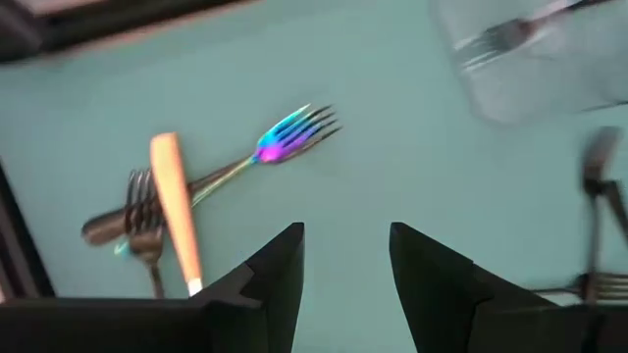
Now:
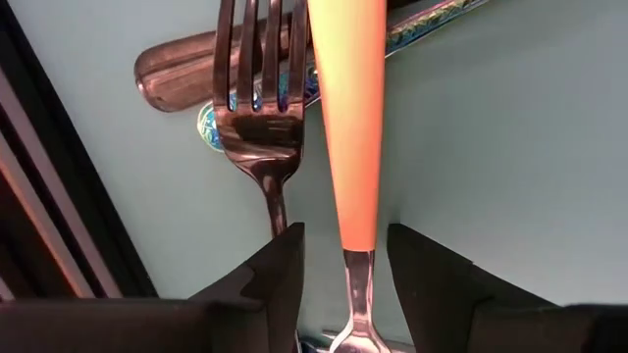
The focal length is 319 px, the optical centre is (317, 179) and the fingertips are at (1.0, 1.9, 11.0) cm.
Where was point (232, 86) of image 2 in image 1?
[132, 227]
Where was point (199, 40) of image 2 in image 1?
[116, 213]
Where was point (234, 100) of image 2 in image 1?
[133, 233]
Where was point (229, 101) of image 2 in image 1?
[131, 233]
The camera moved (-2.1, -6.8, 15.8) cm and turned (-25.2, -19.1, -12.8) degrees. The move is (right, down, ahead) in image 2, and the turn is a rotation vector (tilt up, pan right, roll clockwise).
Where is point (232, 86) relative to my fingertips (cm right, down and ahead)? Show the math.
Match in image 1: (132, 227)
Lens distortion: small, but the point shifts too little to triangulate reliably
Depth: about 9.3 cm
Right of the camera = (x - centre x) * depth / focal length = (232 - 317) * 9.3 / 319 = -2.5 cm
Down from the camera = (y - centre y) * depth / focal length = (86 - 179) * 9.3 / 319 = -2.7 cm
From the fingertips = (right, down, depth) - fingertips = (-2.5, -2.7, 9.3) - (1.0, 1.9, 11.0) = (-3.5, -4.6, -1.7) cm
Between the fingers? no
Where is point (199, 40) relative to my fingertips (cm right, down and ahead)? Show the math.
Match in image 1: (116, 213)
Lens distortion: small
Corrected for the turn = (116, 213) rotated by (25.2, 19.1, 12.8) degrees = (247, 41)
Shift in x = 247 - 199 = 48 px
Pixels from centre = 247 - 317 = -70 px
Depth = (focal length * move right - pixels from centre * move ahead) / shift = (319 * (-2.1) - (-70) * 15.8) / 48 = (-669.9 - (-1106)) / 48 = 436.1 / 48 = 9.1 cm
Right of the camera = (x - centre x) * depth / focal length = (199 - 317) * 9.1 / 319 = -3.4 cm
Down from the camera = (y - centre y) * depth / focal length = (40 - 179) * 9.1 / 319 = -4.0 cm
From the fingertips = (right, down, depth) - fingertips = (-3.4, -4.0, 9.1) - (1.0, 1.9, 11.0) = (-4.4, -5.9, -1.9) cm
Between the fingers? no
